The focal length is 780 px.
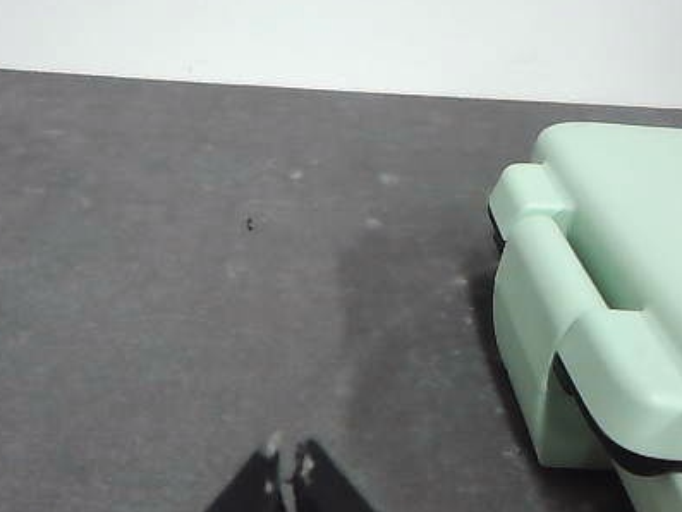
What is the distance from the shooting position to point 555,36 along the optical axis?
0.715 m

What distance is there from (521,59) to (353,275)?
0.382 metres

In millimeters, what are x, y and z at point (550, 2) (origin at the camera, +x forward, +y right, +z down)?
(700, 180, -219)

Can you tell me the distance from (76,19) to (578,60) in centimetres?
44.6

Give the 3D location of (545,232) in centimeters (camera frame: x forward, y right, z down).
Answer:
(32.5, 8.3, -0.9)

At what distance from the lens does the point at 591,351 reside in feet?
0.828

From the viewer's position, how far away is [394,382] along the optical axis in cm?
34.9

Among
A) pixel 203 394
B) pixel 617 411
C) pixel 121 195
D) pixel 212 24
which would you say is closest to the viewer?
pixel 617 411

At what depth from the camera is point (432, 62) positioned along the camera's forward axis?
2.352ft

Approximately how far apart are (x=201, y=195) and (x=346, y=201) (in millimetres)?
94

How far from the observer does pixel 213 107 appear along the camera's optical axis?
0.661 metres

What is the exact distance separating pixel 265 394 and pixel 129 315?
0.288 feet

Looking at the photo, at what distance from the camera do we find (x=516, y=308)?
32.4 centimetres

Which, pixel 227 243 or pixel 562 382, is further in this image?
pixel 227 243

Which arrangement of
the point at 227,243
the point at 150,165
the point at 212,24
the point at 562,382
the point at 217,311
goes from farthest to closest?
the point at 212,24 → the point at 150,165 → the point at 227,243 → the point at 217,311 → the point at 562,382

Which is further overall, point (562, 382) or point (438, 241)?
point (438, 241)

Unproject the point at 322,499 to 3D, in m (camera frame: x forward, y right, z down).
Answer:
(0.097, -0.002, 0.030)

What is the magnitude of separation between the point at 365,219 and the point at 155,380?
0.657 feet

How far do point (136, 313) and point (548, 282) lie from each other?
196mm

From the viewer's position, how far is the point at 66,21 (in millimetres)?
675

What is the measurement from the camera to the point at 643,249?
28.8 cm

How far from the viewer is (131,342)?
35.7 centimetres

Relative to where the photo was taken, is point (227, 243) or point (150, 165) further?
point (150, 165)
